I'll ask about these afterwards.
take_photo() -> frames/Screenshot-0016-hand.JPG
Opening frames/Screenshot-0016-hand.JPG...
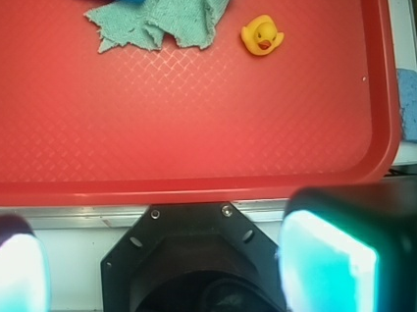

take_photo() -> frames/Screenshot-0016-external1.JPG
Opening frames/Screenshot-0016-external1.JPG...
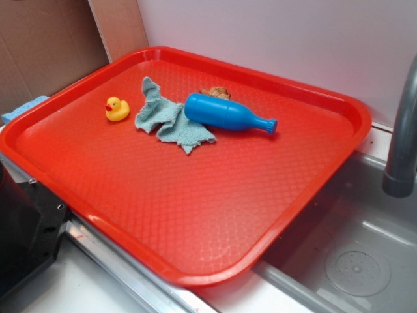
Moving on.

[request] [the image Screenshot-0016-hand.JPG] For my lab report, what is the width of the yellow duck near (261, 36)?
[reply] 3.1 centimetres
